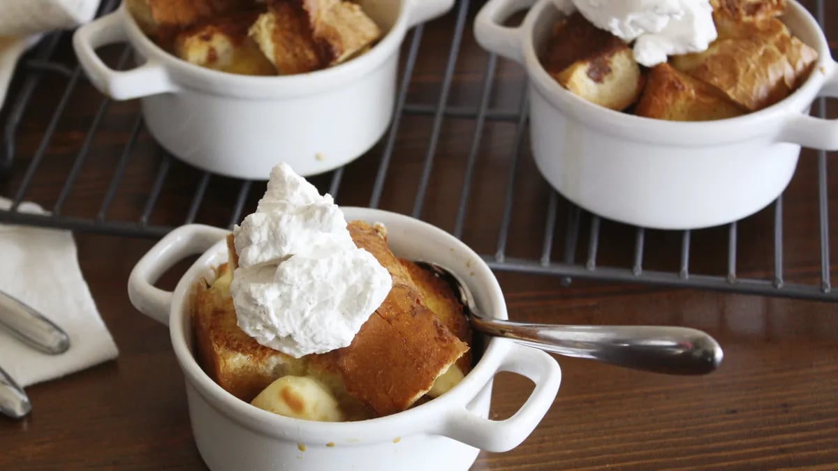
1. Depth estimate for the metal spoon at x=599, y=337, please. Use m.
roughly 0.560 m
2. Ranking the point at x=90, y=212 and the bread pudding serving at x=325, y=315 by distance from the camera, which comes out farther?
the point at x=90, y=212
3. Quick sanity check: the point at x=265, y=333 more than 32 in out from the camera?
no
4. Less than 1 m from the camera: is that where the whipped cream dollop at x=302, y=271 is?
yes
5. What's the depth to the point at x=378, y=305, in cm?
roughly 54.2 cm
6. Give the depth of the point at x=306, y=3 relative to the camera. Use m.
roughly 0.683 m
